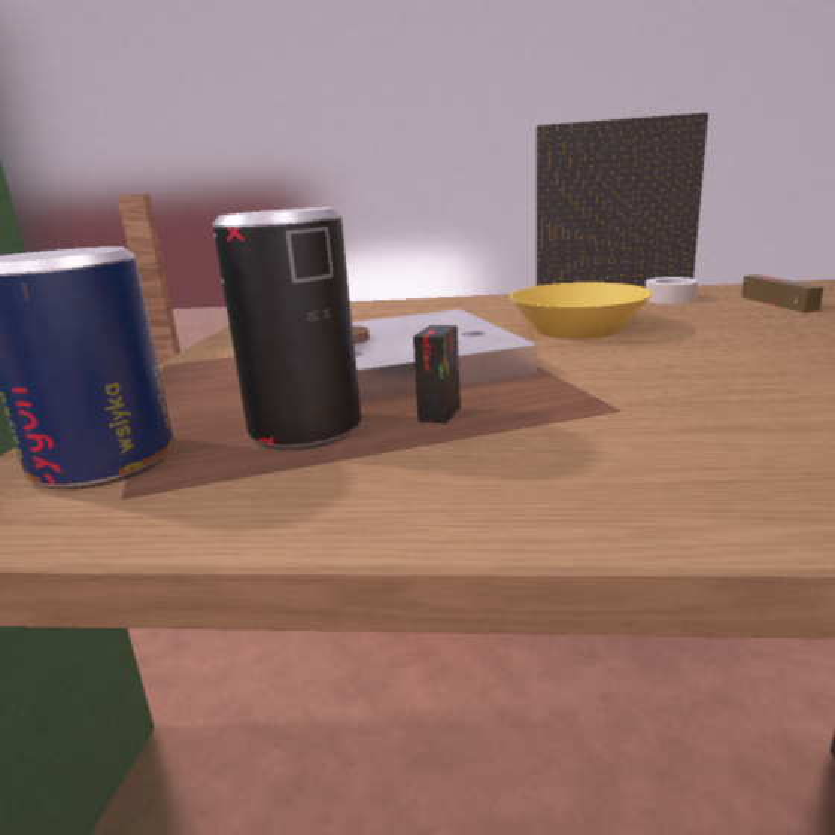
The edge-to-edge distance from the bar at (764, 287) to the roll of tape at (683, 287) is 4.4 centimeters.
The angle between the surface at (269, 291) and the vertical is 0 degrees.
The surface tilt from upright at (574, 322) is 38 degrees.
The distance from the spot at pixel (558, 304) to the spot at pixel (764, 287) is 20.8 centimeters.
